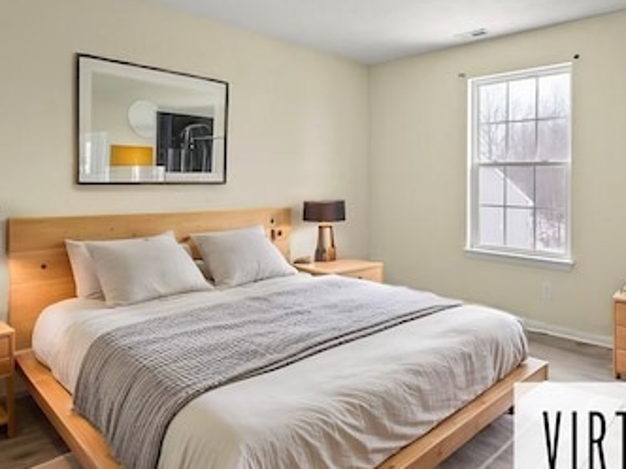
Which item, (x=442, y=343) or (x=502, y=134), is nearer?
(x=442, y=343)

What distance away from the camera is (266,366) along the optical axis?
215 centimetres

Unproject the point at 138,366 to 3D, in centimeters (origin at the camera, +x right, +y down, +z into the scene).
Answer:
(-68, 51, 222)

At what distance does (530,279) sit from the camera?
13.7ft

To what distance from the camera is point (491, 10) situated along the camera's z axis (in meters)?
3.48

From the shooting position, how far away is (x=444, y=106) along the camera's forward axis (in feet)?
15.2

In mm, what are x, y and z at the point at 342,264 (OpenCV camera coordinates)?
(287, 252, 4624)

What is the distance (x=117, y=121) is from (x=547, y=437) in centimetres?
324

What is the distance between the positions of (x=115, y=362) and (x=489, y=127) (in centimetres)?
352

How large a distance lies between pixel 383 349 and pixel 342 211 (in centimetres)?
233

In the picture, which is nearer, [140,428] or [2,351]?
[140,428]

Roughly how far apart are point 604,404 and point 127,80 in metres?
3.63

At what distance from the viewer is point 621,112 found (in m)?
3.48

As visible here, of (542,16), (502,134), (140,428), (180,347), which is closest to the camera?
(140,428)

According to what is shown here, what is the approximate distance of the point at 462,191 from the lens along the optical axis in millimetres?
4596

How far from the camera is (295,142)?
4.70 meters

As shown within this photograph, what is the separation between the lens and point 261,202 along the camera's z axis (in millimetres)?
4502

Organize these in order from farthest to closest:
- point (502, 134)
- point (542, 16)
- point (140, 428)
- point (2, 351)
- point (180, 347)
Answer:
point (502, 134) > point (542, 16) > point (2, 351) > point (180, 347) > point (140, 428)

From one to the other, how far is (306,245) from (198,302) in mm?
1861

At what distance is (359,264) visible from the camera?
4.59 meters

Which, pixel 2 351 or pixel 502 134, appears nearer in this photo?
pixel 2 351

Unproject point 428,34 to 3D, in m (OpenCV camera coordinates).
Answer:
(1.00, -1.71, 4.13)

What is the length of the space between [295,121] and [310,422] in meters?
3.33
